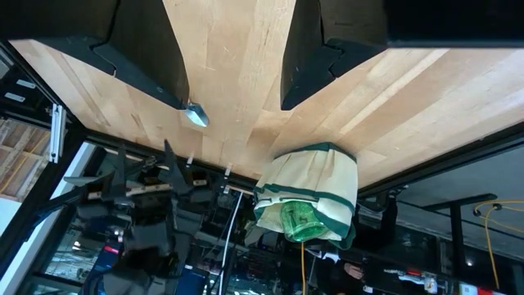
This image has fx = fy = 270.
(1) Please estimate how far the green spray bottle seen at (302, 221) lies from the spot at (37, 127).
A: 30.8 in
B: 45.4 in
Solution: A: 30.8 in
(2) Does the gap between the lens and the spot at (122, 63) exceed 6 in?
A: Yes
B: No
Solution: B: No
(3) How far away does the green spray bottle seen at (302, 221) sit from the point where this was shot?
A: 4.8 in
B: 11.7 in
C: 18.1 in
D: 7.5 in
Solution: C: 18.1 in
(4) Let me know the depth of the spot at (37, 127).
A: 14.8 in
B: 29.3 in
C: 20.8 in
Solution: B: 29.3 in
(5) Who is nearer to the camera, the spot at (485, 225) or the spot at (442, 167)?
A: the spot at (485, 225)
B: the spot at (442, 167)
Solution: B: the spot at (442, 167)
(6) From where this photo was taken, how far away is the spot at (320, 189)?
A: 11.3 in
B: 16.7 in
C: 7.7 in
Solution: B: 16.7 in
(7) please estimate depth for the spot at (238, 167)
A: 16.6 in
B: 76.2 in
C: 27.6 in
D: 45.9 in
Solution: C: 27.6 in
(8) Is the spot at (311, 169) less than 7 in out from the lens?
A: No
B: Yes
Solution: A: No
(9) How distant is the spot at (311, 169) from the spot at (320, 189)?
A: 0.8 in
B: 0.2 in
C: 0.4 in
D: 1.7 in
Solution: D: 1.7 in
